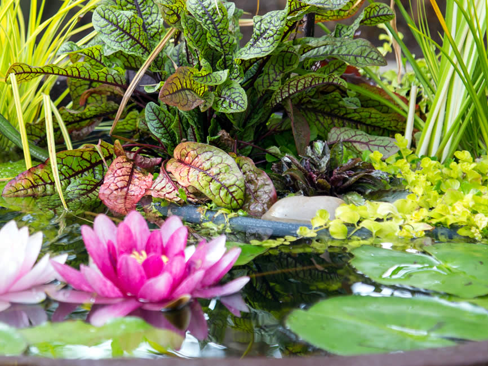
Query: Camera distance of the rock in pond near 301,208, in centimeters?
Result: Approximately 69.2 cm.
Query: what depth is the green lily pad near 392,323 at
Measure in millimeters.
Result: 505 mm from the camera.
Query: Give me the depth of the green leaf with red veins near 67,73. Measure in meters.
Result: I'd estimate 0.768 m.
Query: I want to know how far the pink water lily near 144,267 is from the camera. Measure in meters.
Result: Around 0.522 m.
